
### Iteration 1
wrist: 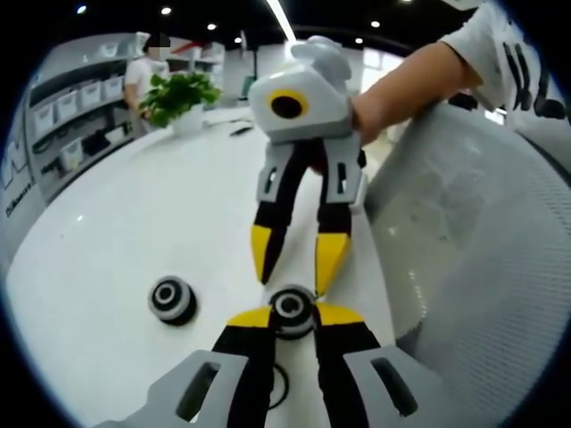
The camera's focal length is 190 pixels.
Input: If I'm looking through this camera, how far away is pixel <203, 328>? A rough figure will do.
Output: 12 cm
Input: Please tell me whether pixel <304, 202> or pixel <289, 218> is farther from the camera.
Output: pixel <304, 202>
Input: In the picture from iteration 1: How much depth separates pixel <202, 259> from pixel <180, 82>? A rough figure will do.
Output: 32 cm
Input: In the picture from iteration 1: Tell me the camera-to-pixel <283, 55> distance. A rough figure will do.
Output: 332 cm

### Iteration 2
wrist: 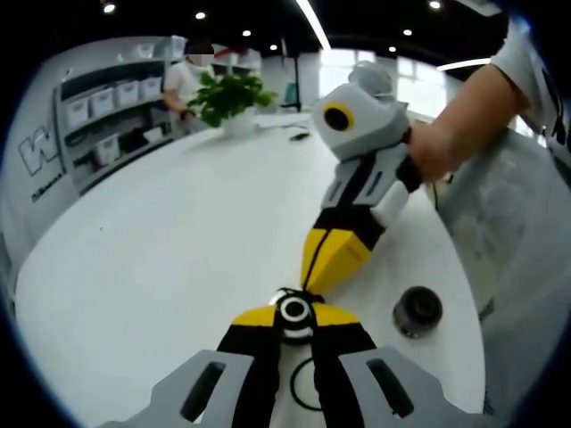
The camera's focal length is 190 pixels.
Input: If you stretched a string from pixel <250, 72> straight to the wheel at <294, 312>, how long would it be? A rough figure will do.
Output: 464 cm
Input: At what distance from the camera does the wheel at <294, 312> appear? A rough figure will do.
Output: 12 cm
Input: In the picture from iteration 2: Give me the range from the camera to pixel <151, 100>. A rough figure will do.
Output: 136 cm

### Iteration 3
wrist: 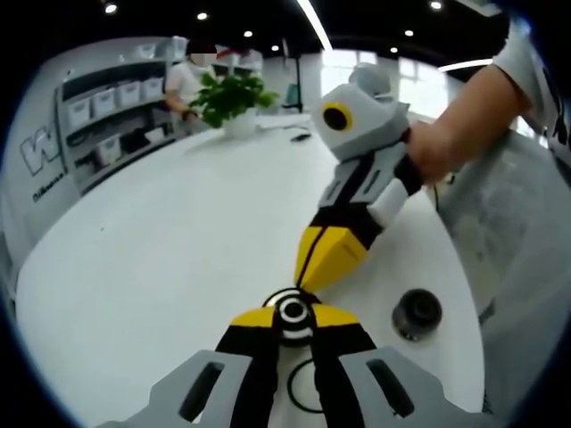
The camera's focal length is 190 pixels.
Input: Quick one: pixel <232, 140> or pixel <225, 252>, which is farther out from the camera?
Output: pixel <232, 140>
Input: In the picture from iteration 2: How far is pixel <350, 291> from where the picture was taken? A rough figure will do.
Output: 15 cm

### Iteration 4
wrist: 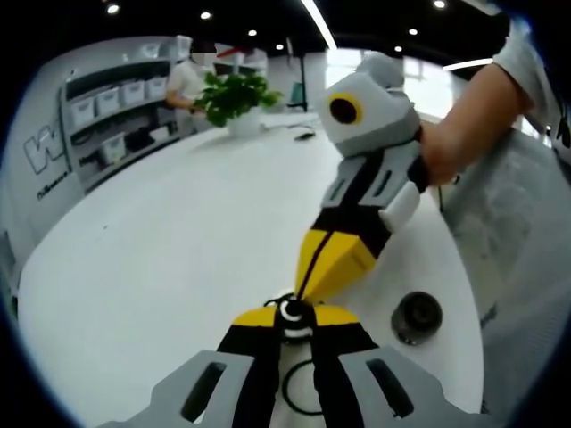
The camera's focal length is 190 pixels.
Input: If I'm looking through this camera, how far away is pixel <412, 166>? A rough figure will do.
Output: 10 cm
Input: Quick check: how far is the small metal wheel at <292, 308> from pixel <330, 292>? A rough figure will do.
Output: 3 cm
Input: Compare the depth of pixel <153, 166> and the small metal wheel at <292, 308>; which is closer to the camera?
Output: the small metal wheel at <292, 308>
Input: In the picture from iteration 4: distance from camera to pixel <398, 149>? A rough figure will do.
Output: 12 cm
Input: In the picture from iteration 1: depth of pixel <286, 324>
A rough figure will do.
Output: 11 cm
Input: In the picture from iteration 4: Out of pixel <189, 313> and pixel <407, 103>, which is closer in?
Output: pixel <407, 103>
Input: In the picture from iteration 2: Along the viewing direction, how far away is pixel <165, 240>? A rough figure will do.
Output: 21 cm
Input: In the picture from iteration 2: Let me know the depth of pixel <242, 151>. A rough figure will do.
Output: 53 cm
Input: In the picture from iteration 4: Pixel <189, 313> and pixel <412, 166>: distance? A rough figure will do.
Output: 21 cm
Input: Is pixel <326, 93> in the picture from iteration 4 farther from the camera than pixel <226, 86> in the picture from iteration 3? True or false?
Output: false
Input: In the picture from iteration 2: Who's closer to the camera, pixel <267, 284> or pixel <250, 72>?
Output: pixel <267, 284>
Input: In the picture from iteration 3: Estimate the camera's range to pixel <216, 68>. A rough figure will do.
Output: 233 cm
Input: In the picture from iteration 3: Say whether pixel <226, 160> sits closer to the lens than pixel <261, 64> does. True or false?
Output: true
